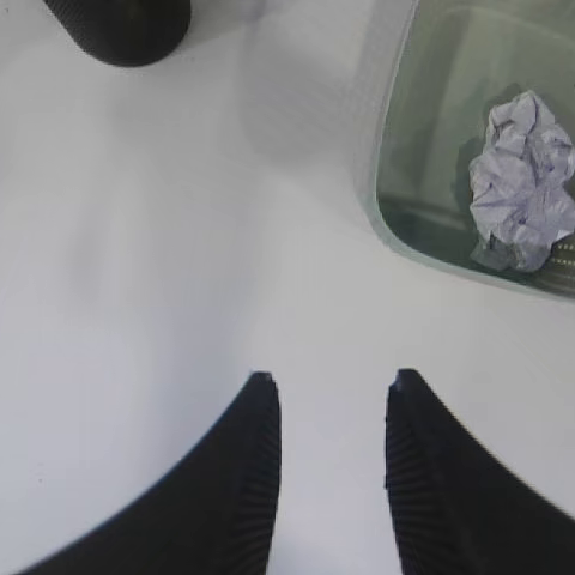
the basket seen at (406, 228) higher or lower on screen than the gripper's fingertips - Higher.
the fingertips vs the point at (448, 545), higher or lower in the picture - Higher.
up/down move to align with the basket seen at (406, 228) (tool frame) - Down: 6.2 cm.
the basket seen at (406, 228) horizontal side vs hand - Right.
